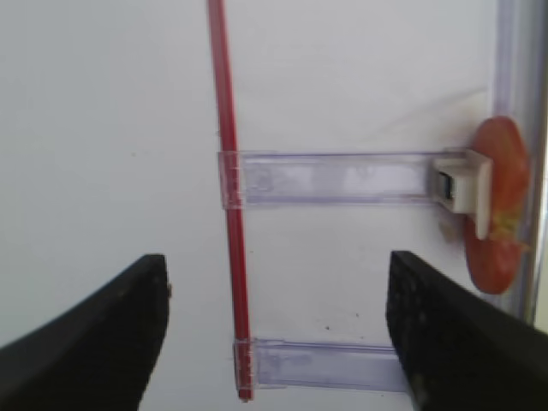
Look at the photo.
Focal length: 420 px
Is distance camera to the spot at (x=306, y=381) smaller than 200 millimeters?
no
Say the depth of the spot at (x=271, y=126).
The spot at (x=271, y=126) lies at roughly 267 millimeters from the camera.
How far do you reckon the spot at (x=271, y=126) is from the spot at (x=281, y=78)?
The distance of the spot at (x=271, y=126) from the spot at (x=281, y=78) is about 30 millimeters.
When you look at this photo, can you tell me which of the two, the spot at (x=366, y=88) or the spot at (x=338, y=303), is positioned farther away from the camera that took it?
Of the spot at (x=366, y=88) and the spot at (x=338, y=303), the one sitting further away is the spot at (x=338, y=303).
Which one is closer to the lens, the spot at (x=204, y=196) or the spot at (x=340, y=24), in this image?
Of the spot at (x=204, y=196) and the spot at (x=340, y=24), nearest the camera position is the spot at (x=340, y=24).
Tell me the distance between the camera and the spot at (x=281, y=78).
Looking through the camera, the spot at (x=281, y=78) is about 259 millimeters away.
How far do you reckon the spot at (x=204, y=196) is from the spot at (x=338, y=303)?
The spot at (x=204, y=196) and the spot at (x=338, y=303) are 119 millimeters apart.
